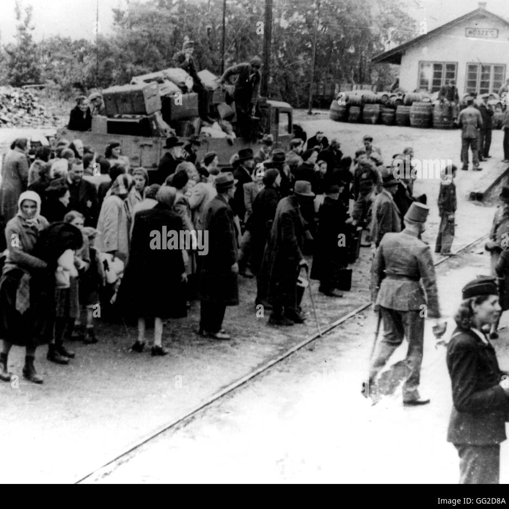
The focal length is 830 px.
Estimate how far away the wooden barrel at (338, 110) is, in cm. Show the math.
Edges: (335, 99), (335, 121)
Actual size ≈ 31.5 cm
Size in the image = 121 − 99 = 22 px
Depth = focal length × actual size / size in the image = 830 × 31.5 / 22 = 1188.4 cm
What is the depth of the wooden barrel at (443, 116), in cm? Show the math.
Edges: (445, 99), (445, 129)
Actual size ≈ 38.4 cm
Size in the image = 129 − 99 = 30 px
Depth = focal length × actual size / size in the image = 830 × 38.4 / 30 = 1062.4 cm
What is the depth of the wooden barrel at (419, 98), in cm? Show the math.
Edges: (403, 99), (430, 95)
Actual size ≈ 37.7 cm
Size in the image = √((430 − 403)² + (99 − 95)²) = 27 px
Depth = focal length × actual size / size in the image = 830 × 37.7 / 27 = 1158.9 cm
